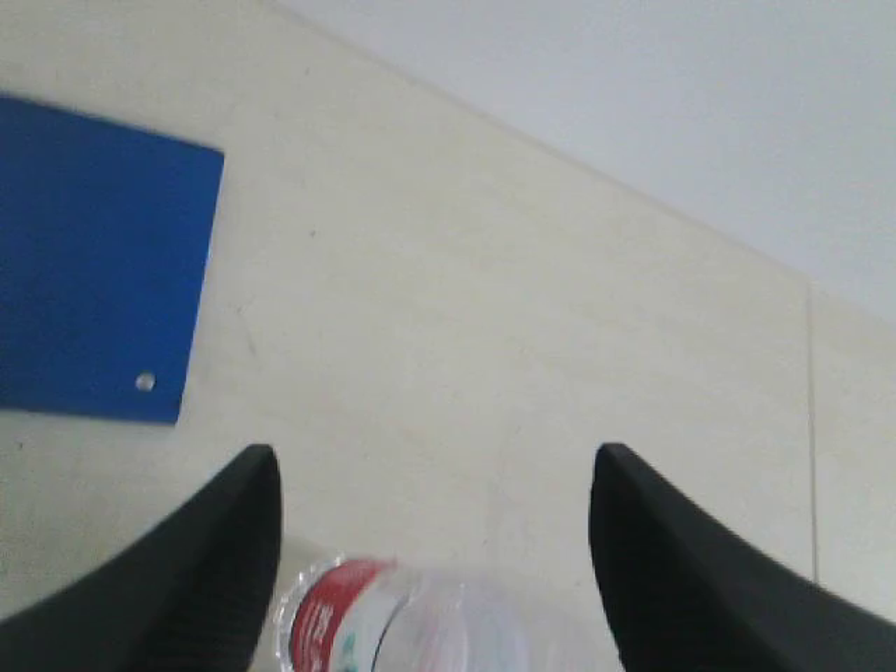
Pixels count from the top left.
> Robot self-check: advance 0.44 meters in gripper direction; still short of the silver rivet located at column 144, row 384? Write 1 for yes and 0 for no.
0
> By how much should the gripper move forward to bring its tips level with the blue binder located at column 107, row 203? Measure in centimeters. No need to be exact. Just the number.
25
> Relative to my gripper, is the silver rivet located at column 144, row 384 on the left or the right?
left
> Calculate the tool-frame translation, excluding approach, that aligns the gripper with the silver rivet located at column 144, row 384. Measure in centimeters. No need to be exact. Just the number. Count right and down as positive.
[-14, 8]
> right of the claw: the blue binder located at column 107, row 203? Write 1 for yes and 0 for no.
0
